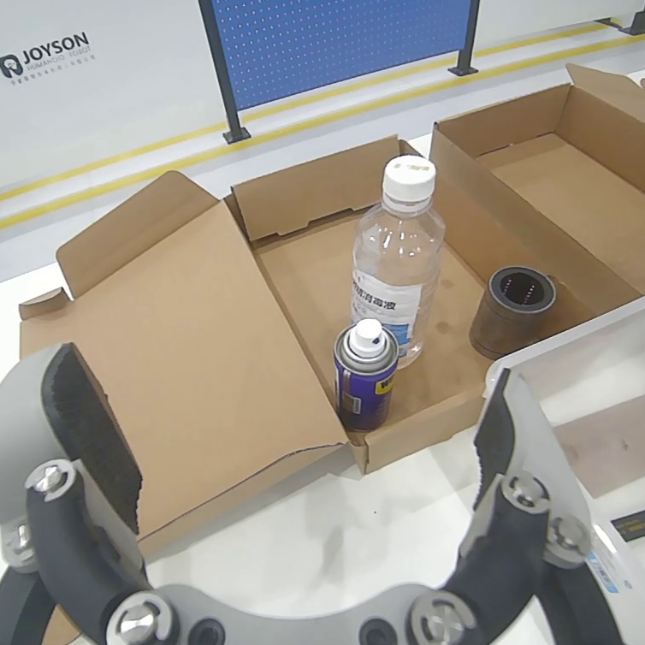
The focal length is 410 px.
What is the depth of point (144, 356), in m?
0.375
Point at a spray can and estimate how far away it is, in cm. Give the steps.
Position in the image: (366, 352)
Edges: (336, 374), (393, 374)
Span in the image = 393 - 336 = 57 px
Actual span ~ 3.8 cm
Depth = focal length * actual span / span in the image = 410 * 3.8 / 57 = 27.3 cm
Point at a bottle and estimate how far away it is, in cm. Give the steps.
Position in the image: (400, 236)
Edges: (353, 254), (439, 266)
Span in the image = sqrt((439 - 353)**2 + (266 - 254)**2) = 87 px
Actual span ~ 5.9 cm
Depth = focal length * actual span / span in the image = 410 * 5.9 / 87 = 27.8 cm
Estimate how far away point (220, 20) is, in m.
1.878
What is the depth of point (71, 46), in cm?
174.6
